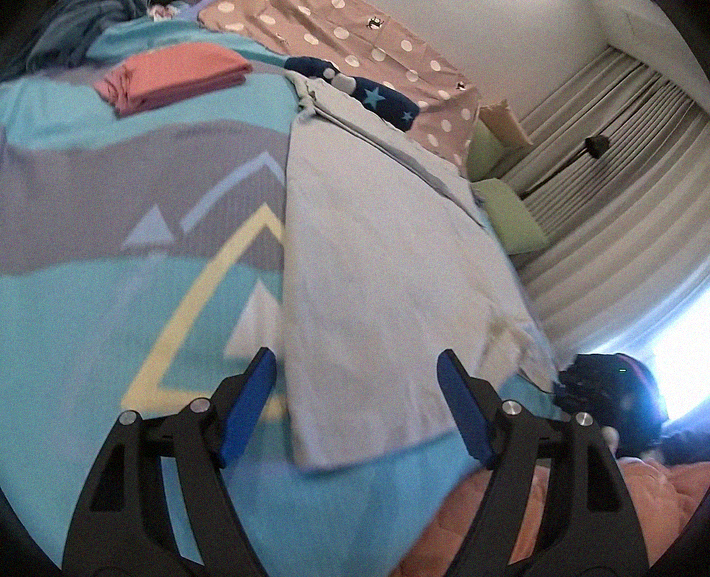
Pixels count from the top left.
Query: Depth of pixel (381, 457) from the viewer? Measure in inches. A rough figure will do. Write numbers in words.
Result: five inches
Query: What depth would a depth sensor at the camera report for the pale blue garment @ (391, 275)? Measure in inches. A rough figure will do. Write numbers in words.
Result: eight inches
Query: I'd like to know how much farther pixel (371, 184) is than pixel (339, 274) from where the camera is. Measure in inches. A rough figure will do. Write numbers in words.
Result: four inches
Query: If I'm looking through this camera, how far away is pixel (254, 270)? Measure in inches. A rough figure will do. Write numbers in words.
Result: five inches
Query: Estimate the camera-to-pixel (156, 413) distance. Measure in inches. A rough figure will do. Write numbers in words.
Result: three inches
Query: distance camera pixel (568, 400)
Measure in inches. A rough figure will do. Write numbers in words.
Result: thirteen inches
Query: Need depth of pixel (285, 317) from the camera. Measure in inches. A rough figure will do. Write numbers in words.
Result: five inches
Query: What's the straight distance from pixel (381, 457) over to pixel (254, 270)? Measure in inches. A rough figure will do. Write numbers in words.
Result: five inches
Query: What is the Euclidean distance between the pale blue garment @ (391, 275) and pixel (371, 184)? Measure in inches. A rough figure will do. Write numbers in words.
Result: four inches
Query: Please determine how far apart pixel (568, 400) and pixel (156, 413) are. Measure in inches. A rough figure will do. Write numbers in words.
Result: twenty-one inches
